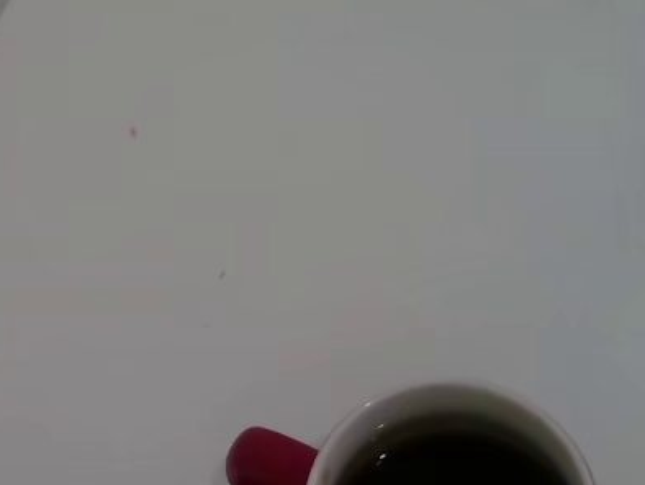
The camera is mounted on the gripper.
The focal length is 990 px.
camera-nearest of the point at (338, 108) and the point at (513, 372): point at (513, 372)
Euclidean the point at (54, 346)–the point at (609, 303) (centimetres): 22.9
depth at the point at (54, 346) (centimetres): 42.4
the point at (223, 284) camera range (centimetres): 42.6
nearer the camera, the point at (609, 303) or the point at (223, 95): point at (609, 303)
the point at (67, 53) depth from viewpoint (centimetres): 51.4
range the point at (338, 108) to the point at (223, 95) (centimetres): 5.8
